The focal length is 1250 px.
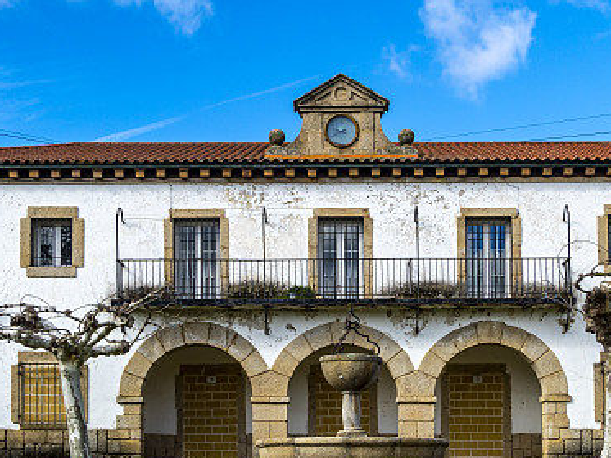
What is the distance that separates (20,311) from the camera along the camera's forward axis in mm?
23168

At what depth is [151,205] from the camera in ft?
79.1

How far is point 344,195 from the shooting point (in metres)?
24.1

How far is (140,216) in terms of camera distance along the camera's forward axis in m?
24.1

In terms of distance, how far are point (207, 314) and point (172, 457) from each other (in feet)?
10.3

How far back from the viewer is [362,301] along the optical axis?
2322cm

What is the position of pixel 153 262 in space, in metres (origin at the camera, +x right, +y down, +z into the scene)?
(-2.89, 0.64, 23.85)

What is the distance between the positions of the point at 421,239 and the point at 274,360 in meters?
3.65

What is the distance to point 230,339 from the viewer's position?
23.7 meters

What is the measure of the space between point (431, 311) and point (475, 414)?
2673 mm

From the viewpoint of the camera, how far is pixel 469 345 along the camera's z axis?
23.6 meters

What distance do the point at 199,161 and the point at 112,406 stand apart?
4.93m

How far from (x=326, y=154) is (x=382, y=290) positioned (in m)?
2.87

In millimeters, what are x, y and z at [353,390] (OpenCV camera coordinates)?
(591, 2003, 15461)

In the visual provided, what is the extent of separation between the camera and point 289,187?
79.3 feet

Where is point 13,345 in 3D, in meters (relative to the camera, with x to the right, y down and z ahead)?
(-5.50, 2.21, 23.79)

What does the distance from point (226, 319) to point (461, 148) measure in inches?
247

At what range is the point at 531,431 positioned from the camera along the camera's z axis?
24.4 meters
